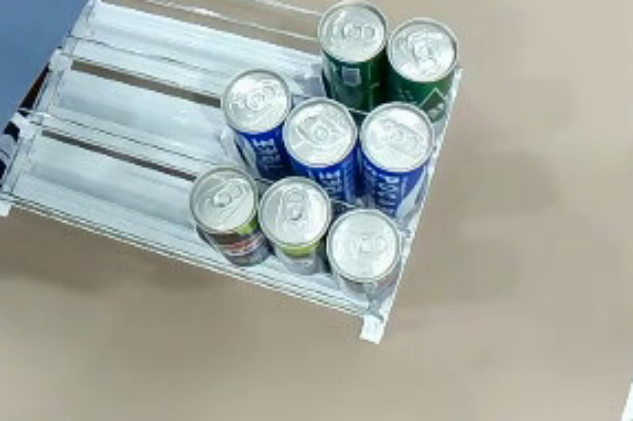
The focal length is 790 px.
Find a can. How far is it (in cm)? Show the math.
Location: (226, 192)
Endpoints: (198, 224), (256, 212)
Apparent size = sqrt((256 - 198)**2 + (224 - 212)**2) = 59 px
Real size ~ 4.2 cm
Distance = focal length * real size / apparent size = 790 * 4.2 / 59 = 56.2 cm
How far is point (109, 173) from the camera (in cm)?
71.6
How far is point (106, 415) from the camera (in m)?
0.66
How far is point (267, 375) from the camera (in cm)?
65.2
